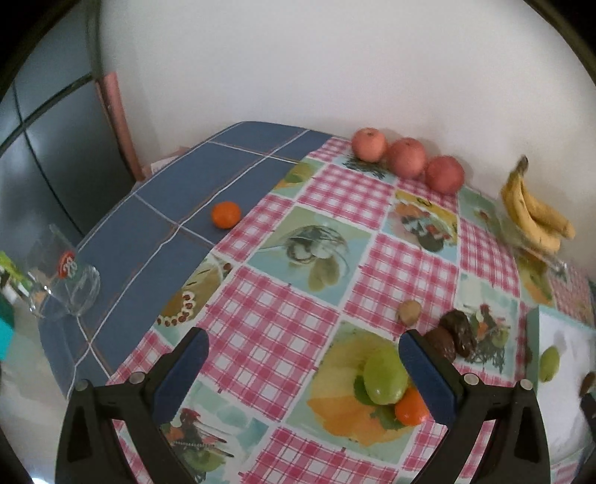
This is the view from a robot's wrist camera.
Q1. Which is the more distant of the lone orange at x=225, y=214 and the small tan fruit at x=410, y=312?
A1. lone orange

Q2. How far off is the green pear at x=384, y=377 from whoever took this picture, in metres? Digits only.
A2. 0.157

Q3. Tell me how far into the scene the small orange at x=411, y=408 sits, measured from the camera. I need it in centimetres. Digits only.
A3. 14.4

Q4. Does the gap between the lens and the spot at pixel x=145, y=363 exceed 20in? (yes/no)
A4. no

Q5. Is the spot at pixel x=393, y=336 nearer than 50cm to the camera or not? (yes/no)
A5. yes

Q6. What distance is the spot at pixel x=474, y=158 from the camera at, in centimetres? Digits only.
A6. 33.6

